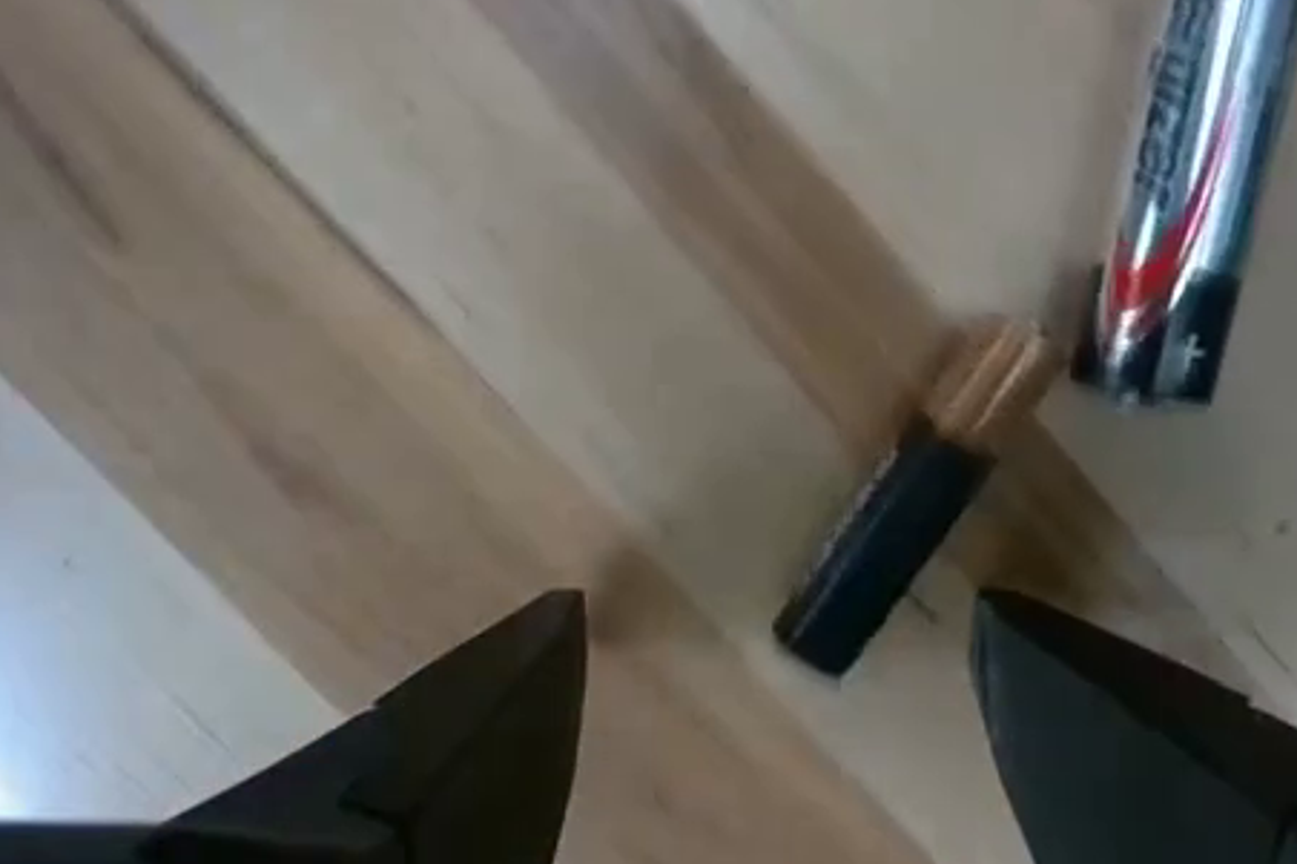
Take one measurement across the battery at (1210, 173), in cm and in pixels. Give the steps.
Physical size: about 1.2 cm
Edges: (1131, 154), (1259, 186)
Size in the image = sqrt((1259 - 1131)^2 + (186 - 154)^2) = 132 px
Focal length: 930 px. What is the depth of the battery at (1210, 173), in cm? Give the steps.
Distance = focal length * physical size / size in the image = 930 * 1.2 / 132 = 8.5 cm
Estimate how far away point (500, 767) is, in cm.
7.4
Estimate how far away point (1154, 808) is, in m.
0.072
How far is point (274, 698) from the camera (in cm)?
11.9
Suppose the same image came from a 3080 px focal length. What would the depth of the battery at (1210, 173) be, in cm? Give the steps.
Distance = focal length * physical size / size in the image = 3080 * 1.2 / 132 = 28.0 cm
